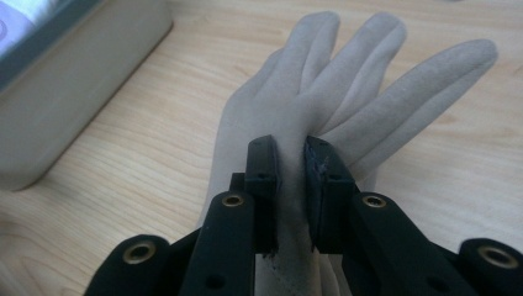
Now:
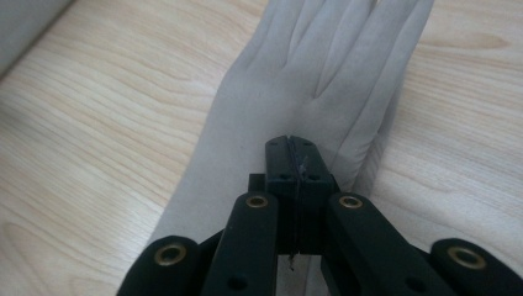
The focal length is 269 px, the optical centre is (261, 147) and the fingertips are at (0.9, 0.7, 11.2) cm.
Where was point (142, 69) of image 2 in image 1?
[173, 150]
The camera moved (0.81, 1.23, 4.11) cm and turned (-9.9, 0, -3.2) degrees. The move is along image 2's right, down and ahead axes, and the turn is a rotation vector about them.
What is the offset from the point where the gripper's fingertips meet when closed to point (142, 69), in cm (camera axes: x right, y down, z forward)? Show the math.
Same point in image 1: (173, 150)
Lens distortion: small
With the camera's turn undone = (173, 150) rotated by (9.9, 0, 3.2) degrees = (173, 98)
Shift in x = 173 - 142 = 31 px
Pixels from centre = 173 - 261 = -88 px
Depth = (focal length * move right - pixels from centre * move ahead) / shift = (269 * 0.81 - (-88) * 4.11) / 31 = (217.89 - (-361.68)) / 31 = 579.57 / 31 = 18.7 cm
Right of the camera = (x - centre x) * depth / focal length = (142 - 261) * 18.7 / 269 = -8.3 cm
Down from the camera = (y - centre y) * depth / focal length = (69 - 147) * 18.7 / 269 = -5.4 cm
From the fingertips = (right, down, depth) - fingertips = (-8.3, -5.4, 18.7) - (0.9, 0.7, 11.2) = (-9.2, -6.1, 7.5) cm
Between the fingers? no
